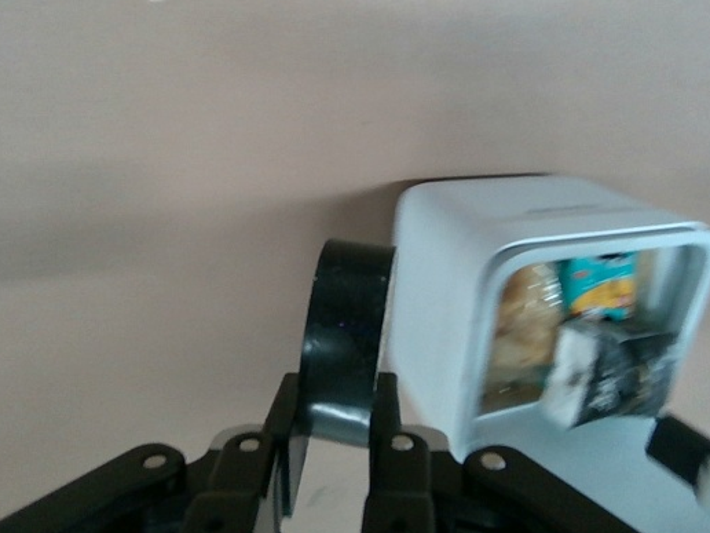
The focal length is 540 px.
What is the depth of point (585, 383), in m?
0.276
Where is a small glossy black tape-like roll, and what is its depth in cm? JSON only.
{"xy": [354, 272], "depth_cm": 13.6}
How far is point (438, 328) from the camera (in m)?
0.285
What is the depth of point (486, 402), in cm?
30.5
